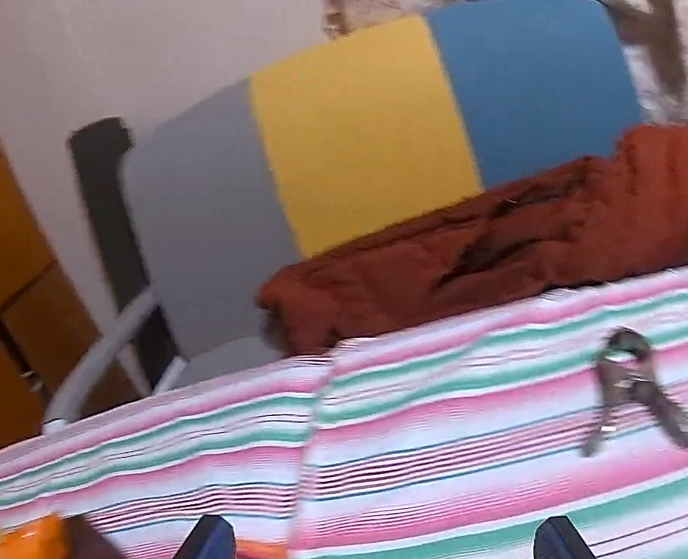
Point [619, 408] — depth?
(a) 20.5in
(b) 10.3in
(b)
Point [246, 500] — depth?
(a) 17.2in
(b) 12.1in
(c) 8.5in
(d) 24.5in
(b)
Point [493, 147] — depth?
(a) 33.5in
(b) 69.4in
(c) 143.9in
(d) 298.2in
(a)
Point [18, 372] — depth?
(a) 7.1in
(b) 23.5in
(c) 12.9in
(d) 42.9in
(d)
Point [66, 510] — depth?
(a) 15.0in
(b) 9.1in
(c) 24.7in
(a)
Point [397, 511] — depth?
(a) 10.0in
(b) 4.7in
(a)
